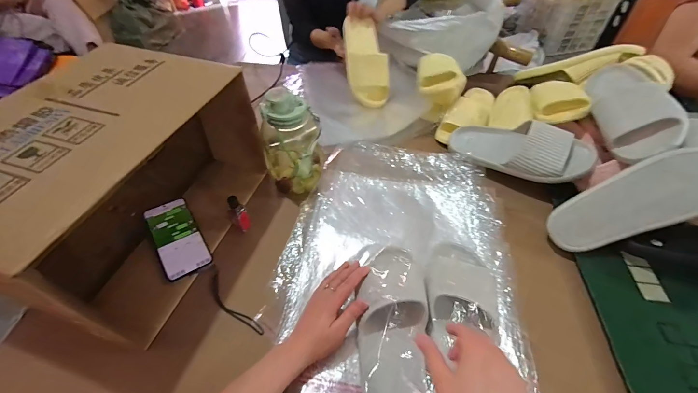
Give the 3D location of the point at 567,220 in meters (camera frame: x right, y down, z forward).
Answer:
(0.390, 0.044, 0.534)

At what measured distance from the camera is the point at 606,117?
0.573 metres

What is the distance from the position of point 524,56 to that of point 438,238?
0.757 metres

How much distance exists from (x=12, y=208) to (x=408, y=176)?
1.951ft

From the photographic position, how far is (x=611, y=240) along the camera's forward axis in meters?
0.520

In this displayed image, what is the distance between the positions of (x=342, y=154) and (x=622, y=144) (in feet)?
1.788

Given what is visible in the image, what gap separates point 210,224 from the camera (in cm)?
57.3

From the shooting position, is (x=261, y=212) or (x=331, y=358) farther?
(x=261, y=212)

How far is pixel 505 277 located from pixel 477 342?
22.8cm

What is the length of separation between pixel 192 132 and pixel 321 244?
371 mm

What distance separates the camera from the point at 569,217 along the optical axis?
53.4 centimetres

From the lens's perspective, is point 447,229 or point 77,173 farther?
point 447,229

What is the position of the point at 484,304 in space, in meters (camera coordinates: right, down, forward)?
(0.210, 0.167, 0.463)

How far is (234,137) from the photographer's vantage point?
0.570 metres

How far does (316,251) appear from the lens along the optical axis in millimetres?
540

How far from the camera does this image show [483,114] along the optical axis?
0.756 meters

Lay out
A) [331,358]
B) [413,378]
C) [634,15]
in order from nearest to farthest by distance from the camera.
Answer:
[413,378] < [331,358] < [634,15]

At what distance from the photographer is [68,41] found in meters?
1.755

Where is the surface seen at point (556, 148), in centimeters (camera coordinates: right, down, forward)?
(40.7, -9.3, 58.6)

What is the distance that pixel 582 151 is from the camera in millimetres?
600

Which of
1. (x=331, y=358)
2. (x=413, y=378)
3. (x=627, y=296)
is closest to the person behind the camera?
(x=413, y=378)

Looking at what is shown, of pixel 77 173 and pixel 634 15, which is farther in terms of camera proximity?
pixel 634 15

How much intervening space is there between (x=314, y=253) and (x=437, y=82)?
1.681 feet
